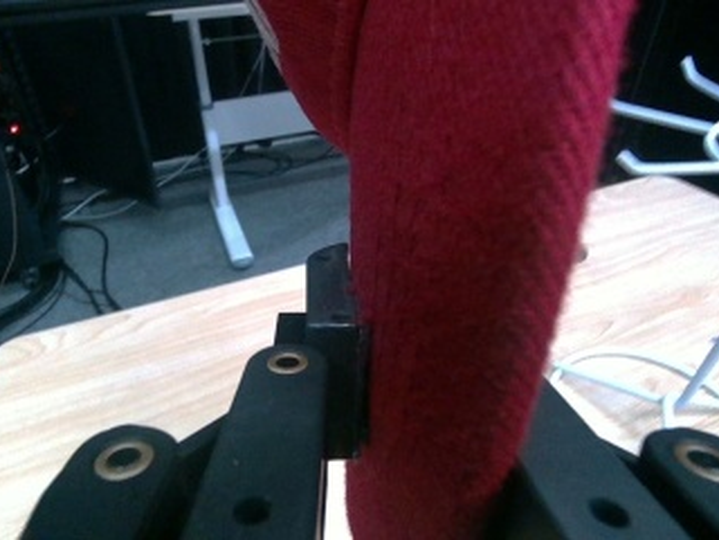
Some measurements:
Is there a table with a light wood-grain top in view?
Yes, a light wood-grain tabletop is in view.
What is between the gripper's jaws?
A piece of red knitted fabric is between the gripper's jaws.
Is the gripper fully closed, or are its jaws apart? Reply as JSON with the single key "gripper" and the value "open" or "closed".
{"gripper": "open"}
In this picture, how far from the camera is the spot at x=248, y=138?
166.1 centimeters
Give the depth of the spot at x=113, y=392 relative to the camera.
36.2 centimeters
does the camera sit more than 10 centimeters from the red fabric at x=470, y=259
No
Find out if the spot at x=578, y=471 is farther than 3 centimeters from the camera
Yes
